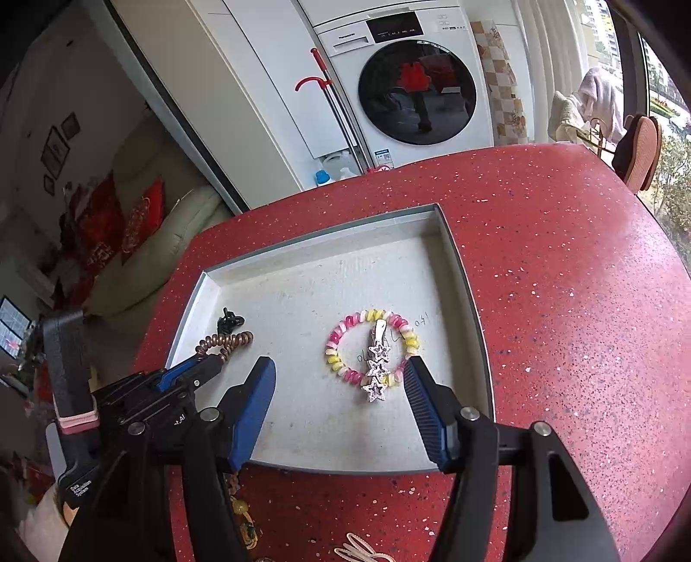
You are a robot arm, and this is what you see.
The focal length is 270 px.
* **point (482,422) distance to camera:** 6.9 centimetres.
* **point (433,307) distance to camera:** 20.2 centimetres.
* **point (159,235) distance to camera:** 85.0 centimetres.
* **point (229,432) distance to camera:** 6.9 centimetres.
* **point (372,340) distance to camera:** 20.3 centimetres.
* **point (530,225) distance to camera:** 21.0 centimetres.
